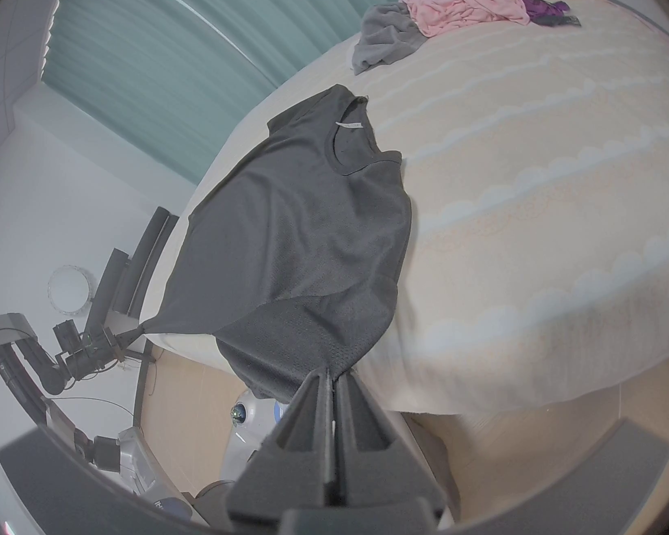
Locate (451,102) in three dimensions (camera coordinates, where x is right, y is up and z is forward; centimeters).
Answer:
(12.6, 17.3, 16.9)

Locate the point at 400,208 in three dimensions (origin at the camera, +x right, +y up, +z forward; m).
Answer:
(0.050, 0.045, 0.153)

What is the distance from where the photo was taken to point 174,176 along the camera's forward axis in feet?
6.806

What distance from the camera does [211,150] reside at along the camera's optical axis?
1.820m

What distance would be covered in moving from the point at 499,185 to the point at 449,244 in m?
0.058

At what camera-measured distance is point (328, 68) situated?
52.2cm

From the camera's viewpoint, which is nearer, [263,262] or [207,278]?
[263,262]

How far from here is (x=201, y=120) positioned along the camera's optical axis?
1.476 meters

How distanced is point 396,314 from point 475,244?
67 millimetres

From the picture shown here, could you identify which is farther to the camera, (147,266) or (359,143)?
(147,266)

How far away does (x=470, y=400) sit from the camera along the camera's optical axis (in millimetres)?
99

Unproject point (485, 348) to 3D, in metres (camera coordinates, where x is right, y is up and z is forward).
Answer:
(0.082, -0.044, 0.097)

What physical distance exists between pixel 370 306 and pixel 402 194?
94mm

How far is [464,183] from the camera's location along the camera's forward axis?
13.5 cm

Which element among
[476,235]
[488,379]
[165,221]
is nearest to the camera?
[488,379]

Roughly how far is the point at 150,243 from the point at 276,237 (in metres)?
2.386

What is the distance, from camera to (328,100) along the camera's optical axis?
0.323 meters

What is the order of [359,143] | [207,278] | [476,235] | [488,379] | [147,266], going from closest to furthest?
[488,379]
[476,235]
[359,143]
[207,278]
[147,266]

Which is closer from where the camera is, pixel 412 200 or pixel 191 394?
pixel 412 200

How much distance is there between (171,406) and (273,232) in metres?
1.762

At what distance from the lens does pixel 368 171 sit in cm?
17.6

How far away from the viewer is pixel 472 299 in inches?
4.26

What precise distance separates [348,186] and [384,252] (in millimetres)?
89
